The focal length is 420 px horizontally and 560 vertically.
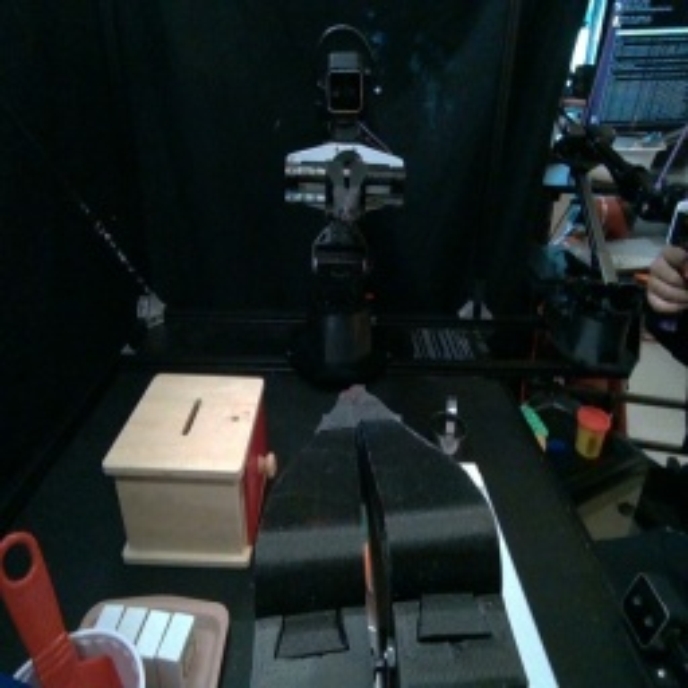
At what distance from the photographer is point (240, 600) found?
0.069m

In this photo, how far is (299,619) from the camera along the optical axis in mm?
70

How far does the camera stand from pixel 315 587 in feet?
0.230
